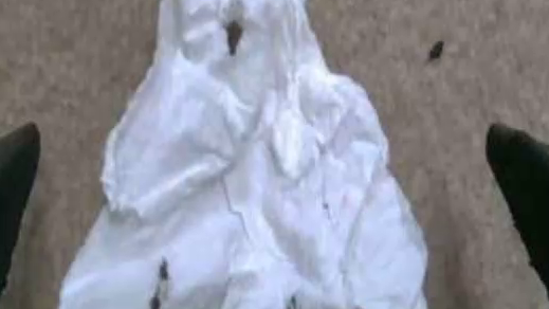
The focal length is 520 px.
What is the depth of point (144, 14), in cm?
14.2
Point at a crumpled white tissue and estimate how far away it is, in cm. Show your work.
Position in the image: (248, 200)
Edge pixels: (104, 152), (424, 239)
Size in the image = √((424 − 104)² + (239 − 152)²) = 332 px
True size ≈ 7.3 cm
Distance from the camera = focal length × true size / size in the image = 520 × 7.3 / 332 = 11.4 cm
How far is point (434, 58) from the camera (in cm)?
14.5
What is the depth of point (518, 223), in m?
0.110
